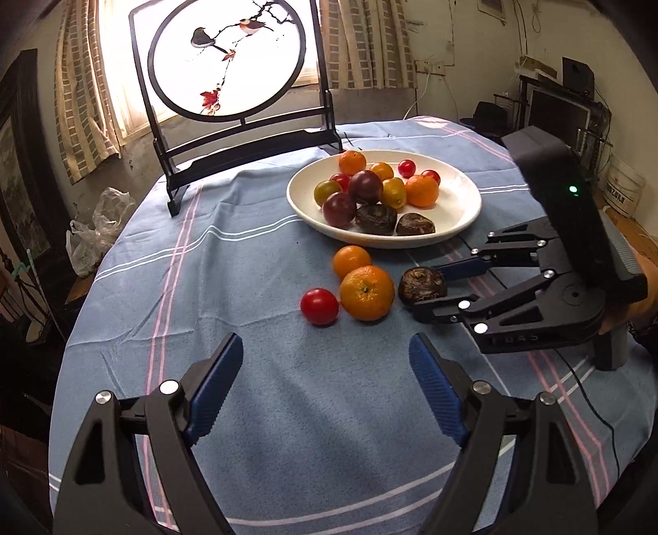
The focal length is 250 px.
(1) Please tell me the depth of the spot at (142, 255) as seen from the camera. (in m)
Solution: roughly 0.30 metres
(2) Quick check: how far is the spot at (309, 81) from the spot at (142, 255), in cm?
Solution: roughly 104 centimetres
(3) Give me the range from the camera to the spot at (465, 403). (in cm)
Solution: roughly 6 centimetres
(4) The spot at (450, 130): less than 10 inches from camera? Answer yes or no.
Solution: no
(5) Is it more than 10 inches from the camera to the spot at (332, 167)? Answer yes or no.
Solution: yes
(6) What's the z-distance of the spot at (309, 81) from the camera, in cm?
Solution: roughly 90 centimetres
